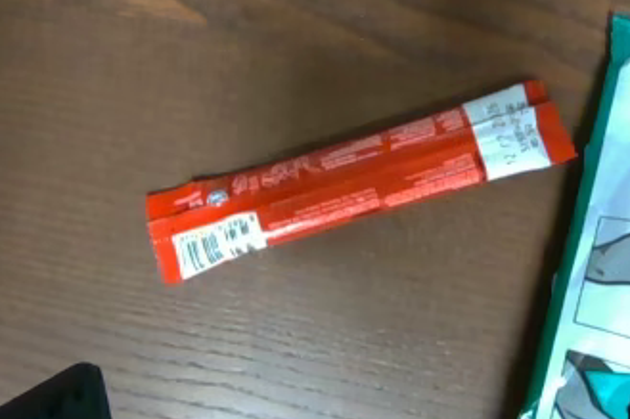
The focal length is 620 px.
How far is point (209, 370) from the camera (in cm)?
22.8
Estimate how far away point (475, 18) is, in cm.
24.4
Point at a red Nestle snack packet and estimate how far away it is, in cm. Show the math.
Position in the image: (221, 217)
Opposite edges: (153, 241), (557, 115)
Span in pixels = √((557 − 153)² + (241 − 115)²) = 423 px
Real span ≈ 15.7 cm
Depth = focal length × real span / span in pixels = 620 × 15.7 / 423 = 23.0 cm
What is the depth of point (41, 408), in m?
0.080
